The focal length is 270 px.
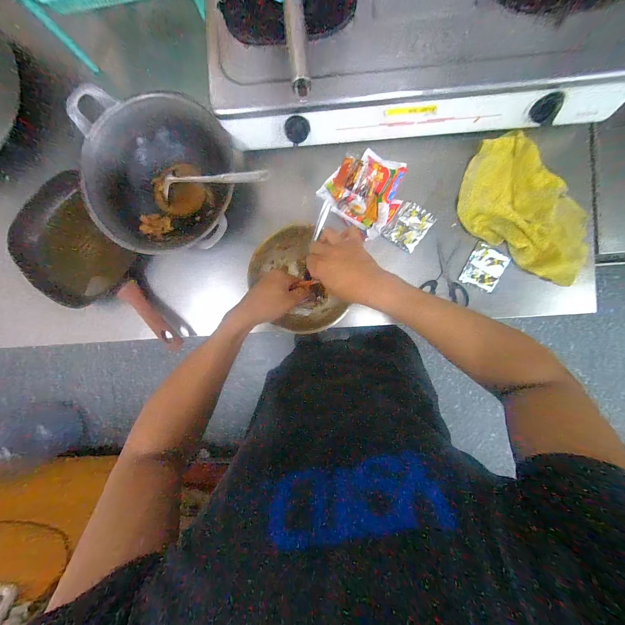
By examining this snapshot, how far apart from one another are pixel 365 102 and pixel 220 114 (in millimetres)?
243

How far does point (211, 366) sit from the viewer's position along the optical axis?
0.368 metres

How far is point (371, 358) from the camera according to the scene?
1.403ft

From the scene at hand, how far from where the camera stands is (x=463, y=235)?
525 mm

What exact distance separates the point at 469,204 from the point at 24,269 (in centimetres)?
91.0

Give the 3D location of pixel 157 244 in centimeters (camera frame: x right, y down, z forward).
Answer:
(-31.3, -13.7, 55.1)

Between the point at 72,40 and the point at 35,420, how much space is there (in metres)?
1.565

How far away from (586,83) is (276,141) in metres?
0.523

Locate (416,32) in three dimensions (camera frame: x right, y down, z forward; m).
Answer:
(0.160, -0.431, 0.422)

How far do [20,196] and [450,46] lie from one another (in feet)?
3.123

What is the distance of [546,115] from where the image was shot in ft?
1.480

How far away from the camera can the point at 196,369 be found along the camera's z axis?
1.175 ft

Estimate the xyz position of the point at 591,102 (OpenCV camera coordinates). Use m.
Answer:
(0.473, -0.356, 0.464)

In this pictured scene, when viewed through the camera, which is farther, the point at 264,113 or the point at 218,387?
the point at 264,113

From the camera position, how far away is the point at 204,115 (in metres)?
0.535

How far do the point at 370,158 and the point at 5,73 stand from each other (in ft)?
2.357

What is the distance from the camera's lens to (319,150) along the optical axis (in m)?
0.582

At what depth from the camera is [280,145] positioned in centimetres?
50.6

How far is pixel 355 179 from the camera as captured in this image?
530 mm

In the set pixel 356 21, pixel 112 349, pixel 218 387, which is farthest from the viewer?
pixel 112 349

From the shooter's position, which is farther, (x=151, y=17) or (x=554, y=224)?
(x=151, y=17)

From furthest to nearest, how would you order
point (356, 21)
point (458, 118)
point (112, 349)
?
point (112, 349) → point (458, 118) → point (356, 21)

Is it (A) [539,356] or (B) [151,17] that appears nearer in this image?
(A) [539,356]
